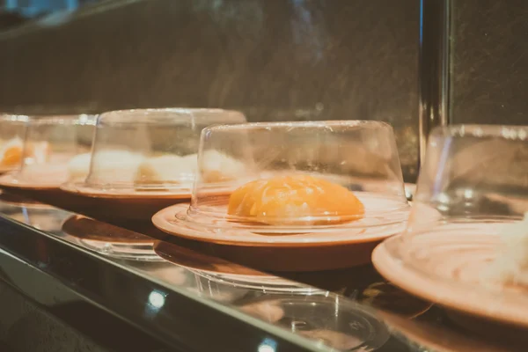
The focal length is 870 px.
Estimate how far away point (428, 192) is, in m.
0.439
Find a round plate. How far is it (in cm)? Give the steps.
Position in the image: (275, 238)
Opposite edges: (154, 224), (402, 230)
Apparent size = sqrt((402 - 154)^2 + (230 - 224)^2) = 248 px
Real size: about 13.2 cm
Distance = focal length * real size / apparent size = 870 * 13.2 / 248 = 46.3 cm
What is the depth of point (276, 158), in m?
0.590
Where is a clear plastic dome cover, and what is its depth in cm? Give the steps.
Position in the image: (296, 179)
Opposite edges: (195, 184), (399, 173)
Apparent size = sqrt((399 - 195)^2 + (184 - 173)^2) = 204 px
Real size: about 13.0 cm
Distance = focal length * real size / apparent size = 870 * 13.0 / 204 = 55.4 cm
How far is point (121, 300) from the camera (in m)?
0.458
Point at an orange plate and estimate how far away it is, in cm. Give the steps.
Position in the image: (282, 250)
Opposite edges: (154, 223), (369, 257)
Apparent size = sqrt((369 - 154)^2 + (257 - 223)^2) = 218 px
Real size: about 11.6 cm
Distance = focal length * real size / apparent size = 870 * 11.6 / 218 = 46.3 cm
